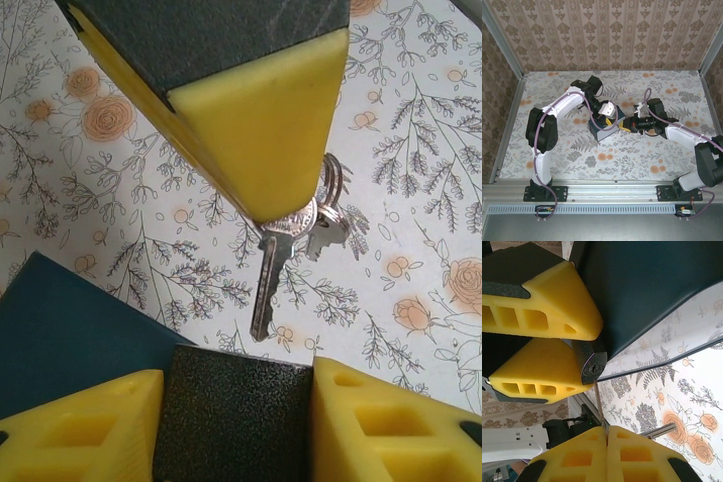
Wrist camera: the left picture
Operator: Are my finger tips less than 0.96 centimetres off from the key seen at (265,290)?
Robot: nope
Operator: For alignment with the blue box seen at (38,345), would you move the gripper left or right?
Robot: left
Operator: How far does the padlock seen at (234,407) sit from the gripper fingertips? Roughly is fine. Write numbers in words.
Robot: one centimetre
